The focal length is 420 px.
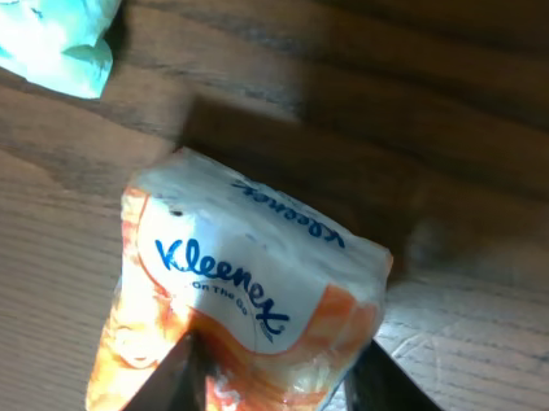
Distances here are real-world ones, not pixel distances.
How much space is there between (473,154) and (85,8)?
0.256 ft

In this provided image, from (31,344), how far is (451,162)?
14.5 centimetres

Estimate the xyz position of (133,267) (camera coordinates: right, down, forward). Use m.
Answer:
(-0.030, 0.013, 0.088)

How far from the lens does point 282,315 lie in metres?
0.08

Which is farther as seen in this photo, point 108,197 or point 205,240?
point 108,197

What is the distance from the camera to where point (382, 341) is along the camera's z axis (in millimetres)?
109

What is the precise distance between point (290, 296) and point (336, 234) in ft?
0.06

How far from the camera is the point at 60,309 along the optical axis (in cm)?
13.2

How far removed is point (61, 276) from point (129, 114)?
6.0 centimetres

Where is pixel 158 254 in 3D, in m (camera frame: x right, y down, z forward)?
(-0.023, 0.010, 0.085)

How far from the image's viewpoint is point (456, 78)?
0.267ft

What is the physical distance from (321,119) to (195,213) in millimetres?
33

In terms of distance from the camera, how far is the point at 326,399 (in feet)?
0.27

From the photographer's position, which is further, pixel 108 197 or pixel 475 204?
pixel 108 197

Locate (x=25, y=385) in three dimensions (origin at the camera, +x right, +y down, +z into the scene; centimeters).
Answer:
(-9.4, 6.8, 15.4)

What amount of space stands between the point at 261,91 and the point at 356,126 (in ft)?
0.07

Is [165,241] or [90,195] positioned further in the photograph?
[90,195]

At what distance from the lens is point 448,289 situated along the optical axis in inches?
3.89

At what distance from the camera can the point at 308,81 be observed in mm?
87

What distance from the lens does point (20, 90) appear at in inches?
4.09

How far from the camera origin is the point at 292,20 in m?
0.08
